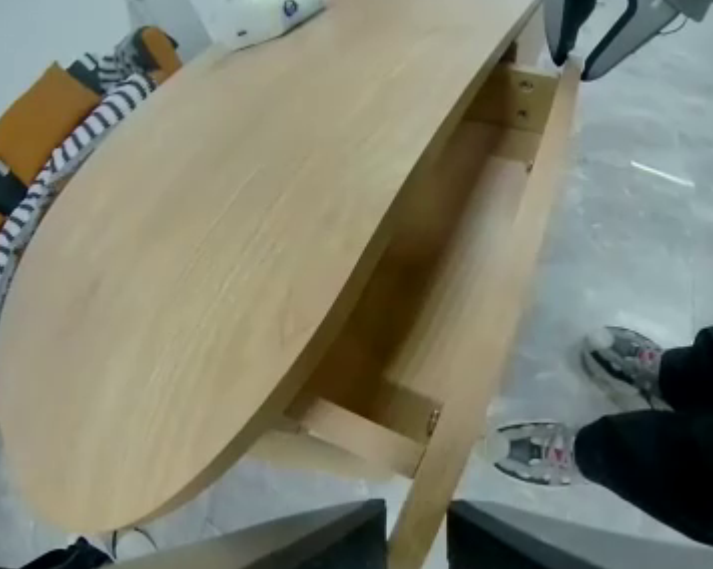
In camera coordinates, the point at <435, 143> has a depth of 14.7 cm.
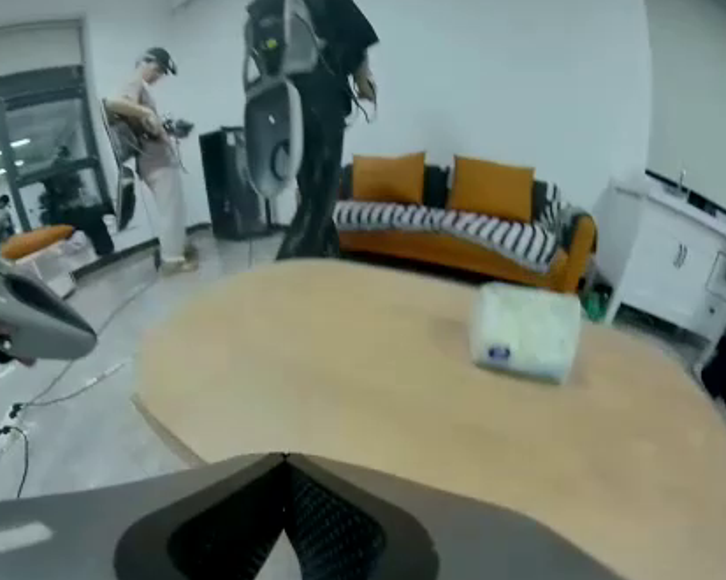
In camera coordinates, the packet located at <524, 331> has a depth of 30.9 cm.
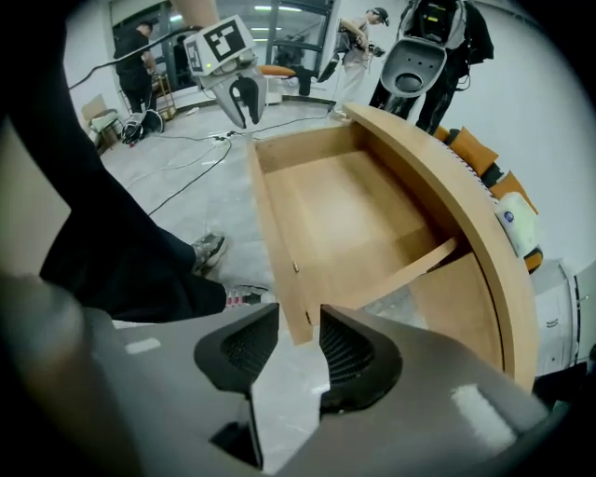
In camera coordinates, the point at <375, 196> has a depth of 24.7 cm.
